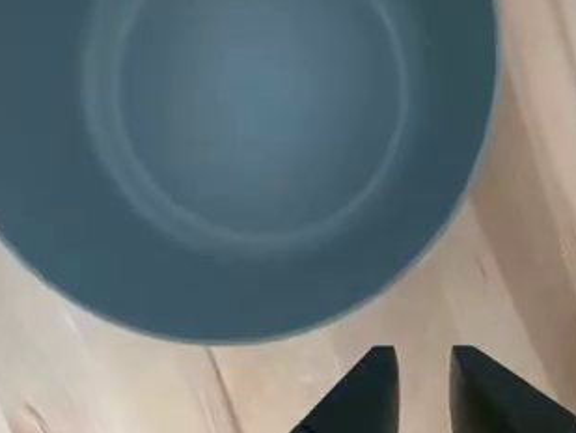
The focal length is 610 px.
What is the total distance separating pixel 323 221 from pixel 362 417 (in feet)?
0.520

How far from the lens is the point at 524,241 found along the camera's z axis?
0.218 metres

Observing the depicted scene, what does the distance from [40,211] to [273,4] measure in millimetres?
108

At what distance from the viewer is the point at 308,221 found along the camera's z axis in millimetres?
232

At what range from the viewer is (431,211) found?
189mm

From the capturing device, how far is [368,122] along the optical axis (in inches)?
8.88

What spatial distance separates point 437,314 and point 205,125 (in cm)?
11.3

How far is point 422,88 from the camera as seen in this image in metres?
0.216

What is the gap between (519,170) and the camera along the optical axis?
0.714 feet

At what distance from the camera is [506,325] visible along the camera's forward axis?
22.1 centimetres

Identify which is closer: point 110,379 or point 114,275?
point 114,275

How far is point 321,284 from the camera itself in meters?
0.203

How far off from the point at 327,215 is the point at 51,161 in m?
0.097

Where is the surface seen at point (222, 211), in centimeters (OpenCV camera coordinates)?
(-2.4, -0.1, 23.8)

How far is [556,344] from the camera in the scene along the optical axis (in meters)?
0.218

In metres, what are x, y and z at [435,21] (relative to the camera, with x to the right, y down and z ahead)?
(0.050, -0.066, 0.206)

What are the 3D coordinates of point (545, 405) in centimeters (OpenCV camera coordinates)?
(3.4, 2.5, 7.5)

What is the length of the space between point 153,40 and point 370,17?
8.0 centimetres

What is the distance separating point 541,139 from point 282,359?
0.130 m
